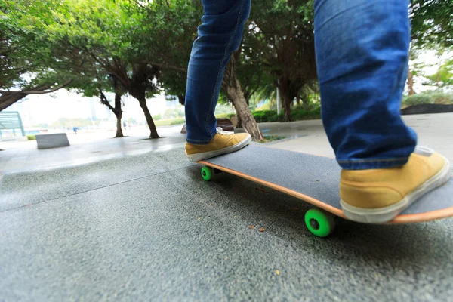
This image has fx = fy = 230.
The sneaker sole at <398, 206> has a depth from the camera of 48.3 cm.
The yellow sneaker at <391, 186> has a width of 9.9 cm.
